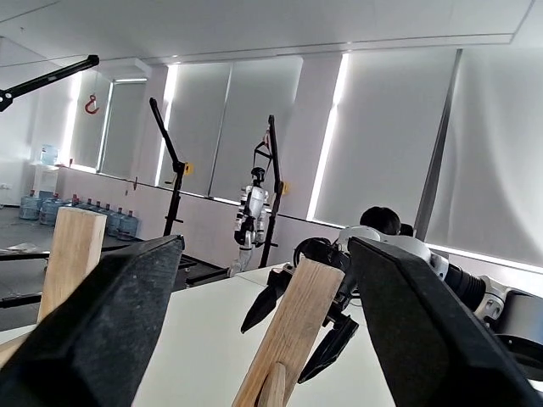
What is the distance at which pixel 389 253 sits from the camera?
0.074 metres

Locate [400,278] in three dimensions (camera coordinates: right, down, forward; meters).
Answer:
(0.033, 0.014, 0.065)

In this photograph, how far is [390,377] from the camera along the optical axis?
0.070 meters

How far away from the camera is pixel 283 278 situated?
0.297 meters

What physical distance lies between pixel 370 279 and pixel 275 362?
12.3 cm

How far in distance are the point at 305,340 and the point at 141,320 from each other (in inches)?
5.16

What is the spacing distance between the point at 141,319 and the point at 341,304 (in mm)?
238

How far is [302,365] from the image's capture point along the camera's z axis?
0.172 m

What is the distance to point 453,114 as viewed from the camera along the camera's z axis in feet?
6.530

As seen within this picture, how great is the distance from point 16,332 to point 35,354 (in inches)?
17.51

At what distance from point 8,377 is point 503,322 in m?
0.472

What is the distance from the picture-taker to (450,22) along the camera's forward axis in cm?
174.9

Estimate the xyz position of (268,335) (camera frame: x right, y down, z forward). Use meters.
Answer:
(-0.002, 0.078, 0.177)

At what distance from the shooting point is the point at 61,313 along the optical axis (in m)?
0.053

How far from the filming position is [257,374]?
0.173m

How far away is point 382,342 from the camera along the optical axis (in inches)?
2.90

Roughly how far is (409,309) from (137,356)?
0.070m

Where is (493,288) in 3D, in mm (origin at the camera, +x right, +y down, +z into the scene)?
(314, 95, 364)
